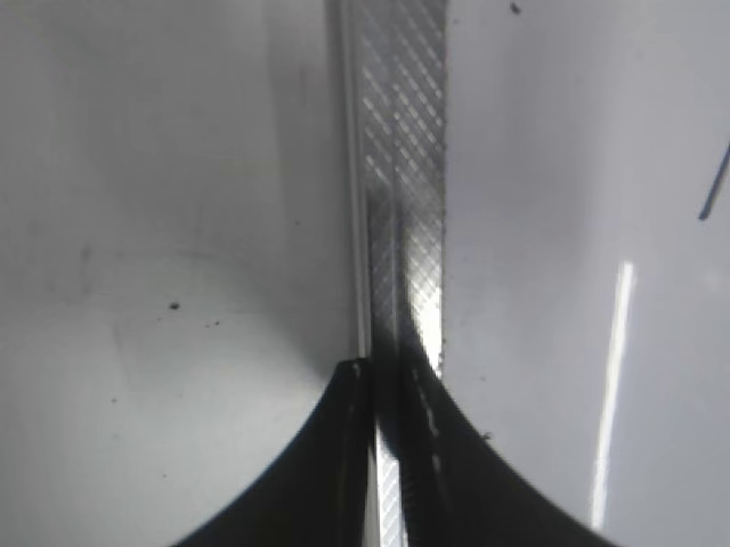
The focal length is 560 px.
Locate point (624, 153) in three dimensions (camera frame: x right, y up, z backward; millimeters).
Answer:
(53, 21, -115)

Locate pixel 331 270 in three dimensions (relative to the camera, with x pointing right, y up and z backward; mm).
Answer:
(-7, -3, -116)

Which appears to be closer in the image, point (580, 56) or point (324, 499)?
point (324, 499)

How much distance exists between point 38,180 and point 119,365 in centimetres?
4.0

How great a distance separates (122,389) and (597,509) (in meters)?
0.125

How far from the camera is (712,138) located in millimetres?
118

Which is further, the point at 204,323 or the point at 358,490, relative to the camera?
the point at 204,323

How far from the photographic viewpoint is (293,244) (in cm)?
11.3

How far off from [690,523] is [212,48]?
0.577ft

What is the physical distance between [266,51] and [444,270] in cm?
5.4

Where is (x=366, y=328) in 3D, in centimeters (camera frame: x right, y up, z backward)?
(0.0, -1.6, -11.8)

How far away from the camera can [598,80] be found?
0.108 m

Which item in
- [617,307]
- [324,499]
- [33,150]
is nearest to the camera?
[324,499]

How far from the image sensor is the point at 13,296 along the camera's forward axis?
0.109 metres

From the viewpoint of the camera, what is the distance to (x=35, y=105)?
97 mm

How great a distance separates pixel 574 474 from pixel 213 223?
0.111m

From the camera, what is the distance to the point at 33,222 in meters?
0.105

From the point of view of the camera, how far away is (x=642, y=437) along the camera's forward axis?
5.67 inches

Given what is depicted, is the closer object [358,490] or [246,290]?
[358,490]

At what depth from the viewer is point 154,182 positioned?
0.104 meters

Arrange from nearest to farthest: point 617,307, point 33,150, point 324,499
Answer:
point 324,499, point 33,150, point 617,307

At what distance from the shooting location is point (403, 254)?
11.0 cm
